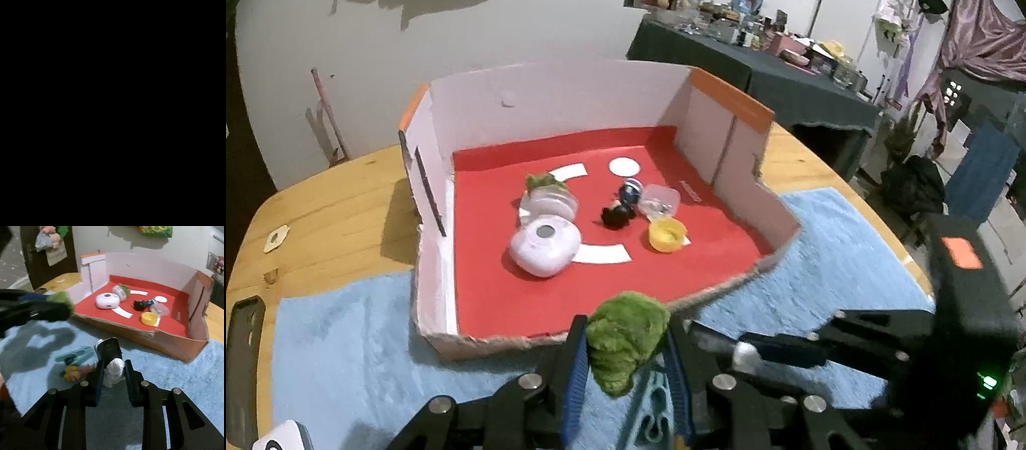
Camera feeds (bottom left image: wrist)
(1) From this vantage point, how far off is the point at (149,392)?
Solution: 2.6in.
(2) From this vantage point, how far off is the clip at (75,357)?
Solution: 5.8in.
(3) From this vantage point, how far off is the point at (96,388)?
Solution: 2.9in.
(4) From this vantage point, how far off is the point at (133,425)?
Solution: 3.5in.
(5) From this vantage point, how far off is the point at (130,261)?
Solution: 9.7in.
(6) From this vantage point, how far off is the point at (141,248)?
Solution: 32.9in.
